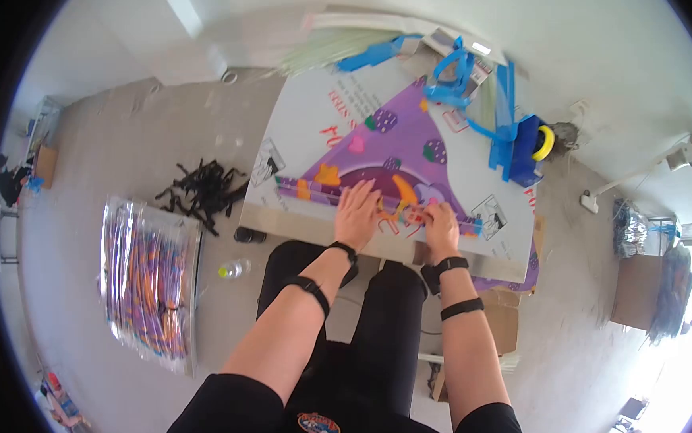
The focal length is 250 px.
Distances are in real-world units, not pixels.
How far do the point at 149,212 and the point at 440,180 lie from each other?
1130 mm

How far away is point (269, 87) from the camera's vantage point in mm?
1077

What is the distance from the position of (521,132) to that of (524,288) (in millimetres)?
720

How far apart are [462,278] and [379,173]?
0.298m

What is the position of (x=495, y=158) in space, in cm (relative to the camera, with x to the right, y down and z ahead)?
(41.2, -16.7, 57.3)

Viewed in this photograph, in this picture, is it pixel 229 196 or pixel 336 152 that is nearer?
pixel 336 152

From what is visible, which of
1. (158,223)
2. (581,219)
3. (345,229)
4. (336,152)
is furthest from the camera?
(581,219)

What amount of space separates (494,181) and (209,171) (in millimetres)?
1063

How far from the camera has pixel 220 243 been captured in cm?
95.9

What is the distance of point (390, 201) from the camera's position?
553 millimetres

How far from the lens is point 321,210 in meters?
0.545

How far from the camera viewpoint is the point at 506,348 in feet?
2.824

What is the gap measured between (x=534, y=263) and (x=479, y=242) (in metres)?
0.606

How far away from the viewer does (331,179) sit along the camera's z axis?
0.557 m

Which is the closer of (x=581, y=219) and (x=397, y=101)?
(x=397, y=101)

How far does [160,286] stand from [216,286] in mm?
270

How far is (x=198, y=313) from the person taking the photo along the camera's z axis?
0.896m

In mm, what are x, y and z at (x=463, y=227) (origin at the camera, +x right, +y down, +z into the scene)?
(291, 25, 556)

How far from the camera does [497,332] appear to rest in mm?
892

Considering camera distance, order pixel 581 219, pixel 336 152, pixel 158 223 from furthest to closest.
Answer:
pixel 581 219, pixel 158 223, pixel 336 152

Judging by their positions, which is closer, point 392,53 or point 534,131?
point 534,131

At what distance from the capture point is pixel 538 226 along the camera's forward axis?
34.26 inches

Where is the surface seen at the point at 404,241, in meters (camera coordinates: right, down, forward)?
(0.149, 0.063, 0.608)
